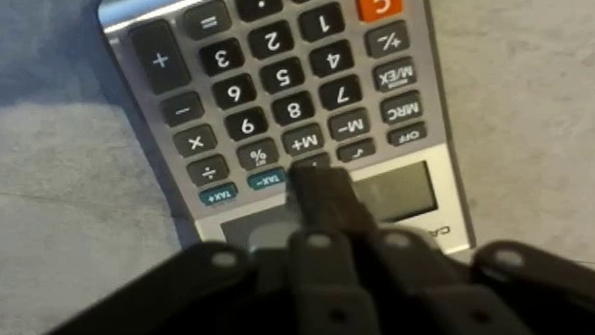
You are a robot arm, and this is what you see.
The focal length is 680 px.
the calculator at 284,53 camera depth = 22.3 centimeters
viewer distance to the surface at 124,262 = 28.5 centimeters
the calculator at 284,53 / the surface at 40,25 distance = 8.1 centimeters
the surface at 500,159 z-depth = 29.0 centimeters
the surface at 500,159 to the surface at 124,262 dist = 16.1 centimeters
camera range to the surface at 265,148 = 24.2 centimeters
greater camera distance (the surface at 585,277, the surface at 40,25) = the surface at 40,25
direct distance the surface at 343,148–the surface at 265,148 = 2.8 centimeters
